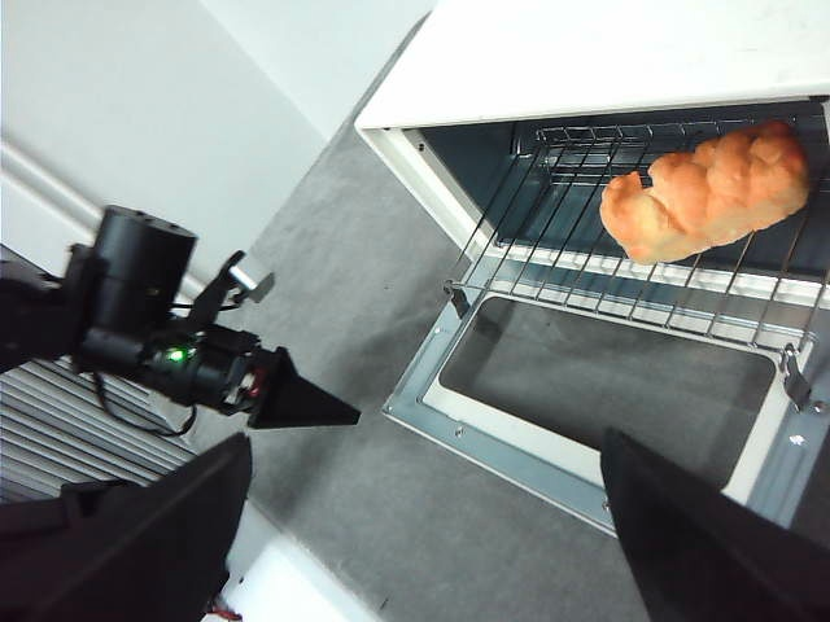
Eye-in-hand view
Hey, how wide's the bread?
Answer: 5.4 centimetres
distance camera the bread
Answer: 30.9 centimetres
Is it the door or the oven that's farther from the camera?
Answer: The door
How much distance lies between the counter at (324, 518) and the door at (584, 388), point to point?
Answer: 24.9 centimetres
